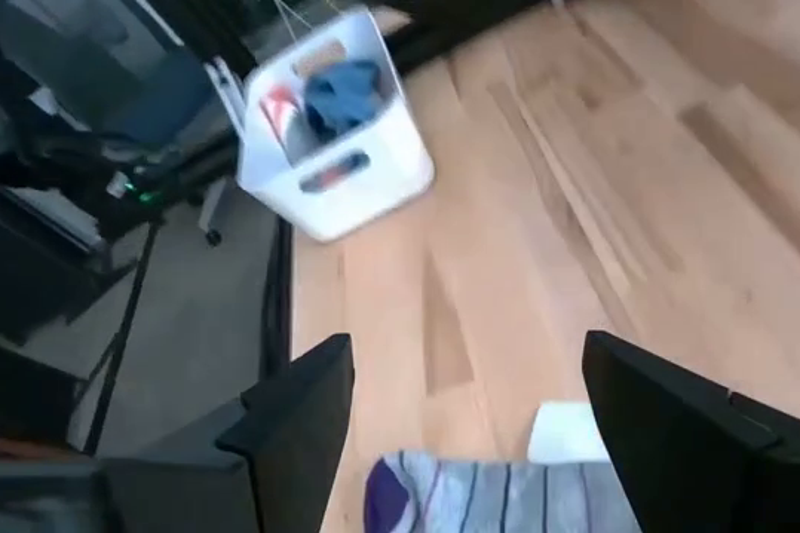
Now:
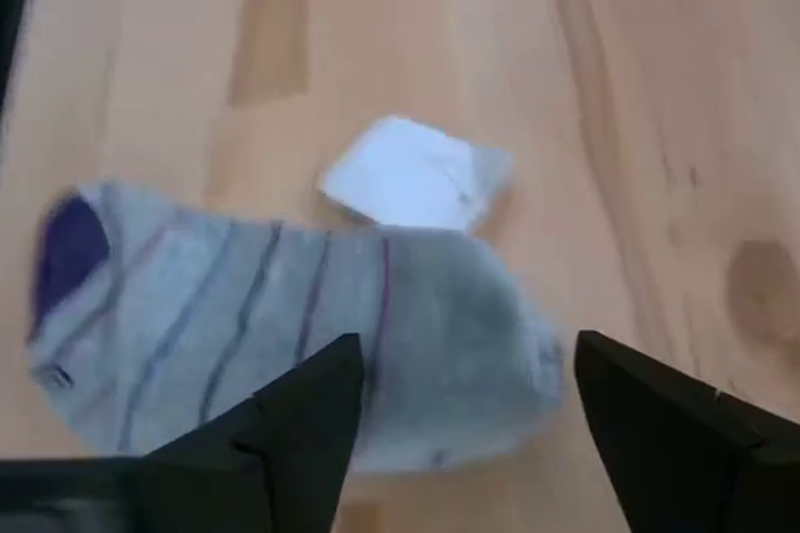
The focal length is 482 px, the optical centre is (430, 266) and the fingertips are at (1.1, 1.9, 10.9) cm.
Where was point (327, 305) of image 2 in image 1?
[553, 512]
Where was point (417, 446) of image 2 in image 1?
out of view
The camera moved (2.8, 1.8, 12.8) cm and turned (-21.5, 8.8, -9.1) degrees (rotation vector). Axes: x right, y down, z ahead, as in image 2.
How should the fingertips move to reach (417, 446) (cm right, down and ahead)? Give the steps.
In image 1: out of view, so can't triangulate
Depth ≈ 11.2 cm
Right of the camera = (x - centre x) × depth / focal length = (417 - 430) × 11.2 / 482 = -0.3 cm
Down from the camera = (y - centre y) × depth / focal length = (446 - 266) × 11.2 / 482 = 4.2 cm
Offset = (right, down, depth) - fingertips = (-0.3, 4.2, 11.2) - (1.1, 1.9, 10.9) = (-1.4, 2.3, 0.3) cm
Would closing now pinch that exact spot? no
